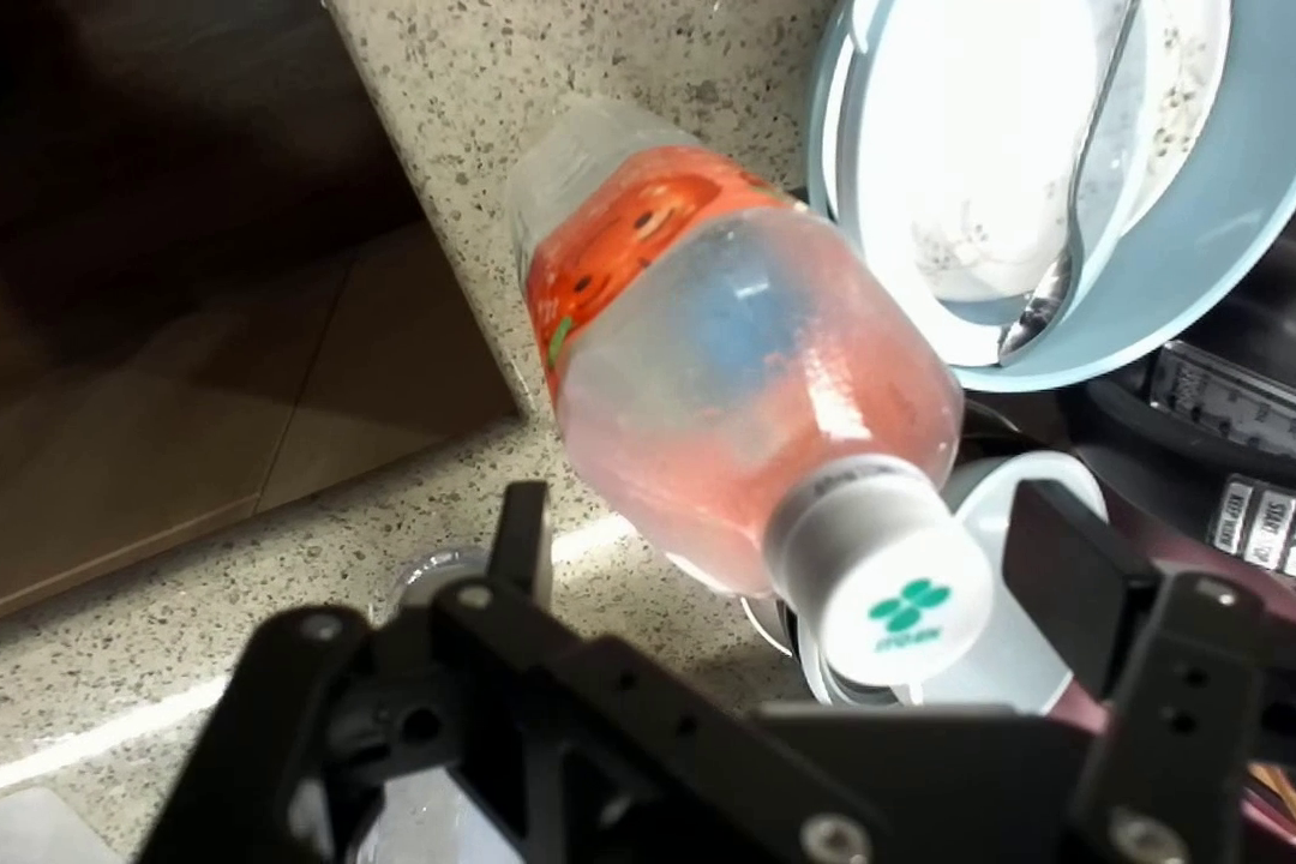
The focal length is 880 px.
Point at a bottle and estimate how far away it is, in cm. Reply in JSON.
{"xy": [754, 391], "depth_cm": 16.2}
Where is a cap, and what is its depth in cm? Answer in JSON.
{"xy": [876, 559], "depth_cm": 13.3}
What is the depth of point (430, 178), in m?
0.390
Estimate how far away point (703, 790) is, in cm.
7.6
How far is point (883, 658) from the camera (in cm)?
14.5
